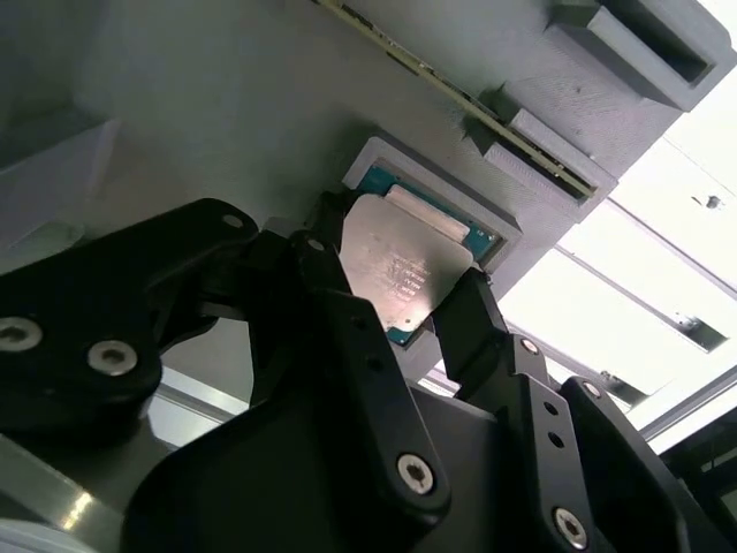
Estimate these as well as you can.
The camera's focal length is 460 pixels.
How much is the distance from the cpu at pixel (x=403, y=269) to the point at (x=393, y=294)?

10 mm.

Let me know the depth of the cpu at pixel (x=403, y=269).
A) 64 mm
B) 145 mm
C) 96 mm

B) 145 mm

Please give distance of the point at (x=95, y=168) from the point at (x=427, y=418).
A) 263 mm
B) 1031 mm
C) 520 mm
D) 133 mm

D) 133 mm

Estimate how far from the lens the point at (x=95, y=168) is.
A) 211 mm
B) 305 mm
C) 146 mm
D) 441 mm

C) 146 mm

